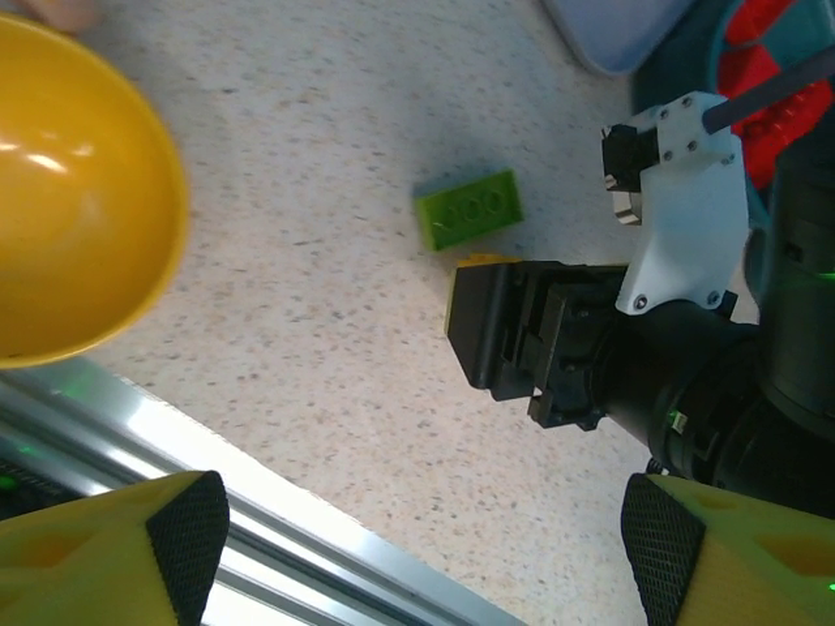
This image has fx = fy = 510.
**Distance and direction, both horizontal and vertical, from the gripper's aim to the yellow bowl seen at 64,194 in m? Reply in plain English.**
That's 0.148 m left and 0.022 m up.

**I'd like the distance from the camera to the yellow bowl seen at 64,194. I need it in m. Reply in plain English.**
Close to 0.205 m.

